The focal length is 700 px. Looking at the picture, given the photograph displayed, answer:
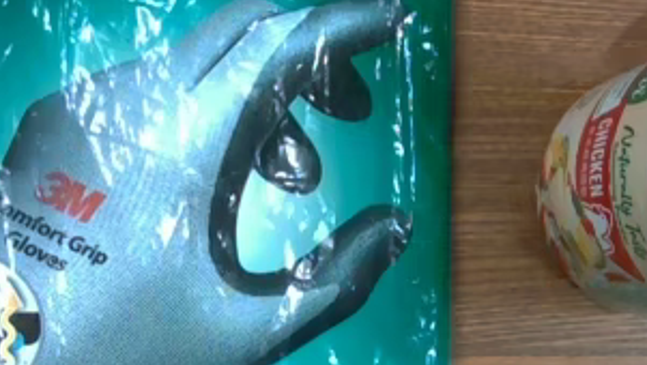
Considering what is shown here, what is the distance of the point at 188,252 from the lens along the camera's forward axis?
0.530 feet

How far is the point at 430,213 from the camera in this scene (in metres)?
0.17

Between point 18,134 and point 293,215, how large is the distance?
6.1 centimetres

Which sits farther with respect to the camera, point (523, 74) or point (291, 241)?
point (523, 74)

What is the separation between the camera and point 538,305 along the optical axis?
0.612 ft

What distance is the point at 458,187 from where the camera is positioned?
188 millimetres

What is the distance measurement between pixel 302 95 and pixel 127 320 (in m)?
0.07

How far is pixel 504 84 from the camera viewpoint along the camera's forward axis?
0.631ft

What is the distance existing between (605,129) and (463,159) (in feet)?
0.15

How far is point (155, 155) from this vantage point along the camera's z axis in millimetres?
164

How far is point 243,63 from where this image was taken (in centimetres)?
16.7

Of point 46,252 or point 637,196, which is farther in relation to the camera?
point 46,252

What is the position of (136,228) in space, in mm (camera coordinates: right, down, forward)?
(-41, 11, 161)

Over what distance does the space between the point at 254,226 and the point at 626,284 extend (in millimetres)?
87

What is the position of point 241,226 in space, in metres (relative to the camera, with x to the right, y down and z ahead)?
(-0.018, 0.010, 0.164)

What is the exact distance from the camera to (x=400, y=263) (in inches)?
6.65

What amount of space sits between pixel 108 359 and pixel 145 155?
46 millimetres

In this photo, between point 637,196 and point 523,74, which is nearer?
point 637,196

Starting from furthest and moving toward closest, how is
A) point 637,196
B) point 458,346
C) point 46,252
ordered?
point 458,346 > point 46,252 > point 637,196

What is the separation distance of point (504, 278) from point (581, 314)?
0.03 meters

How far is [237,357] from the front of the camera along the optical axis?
0.16 m

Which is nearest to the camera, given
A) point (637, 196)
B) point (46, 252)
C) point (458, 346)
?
point (637, 196)

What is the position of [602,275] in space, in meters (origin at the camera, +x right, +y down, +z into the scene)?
(0.067, 0.022, 0.159)
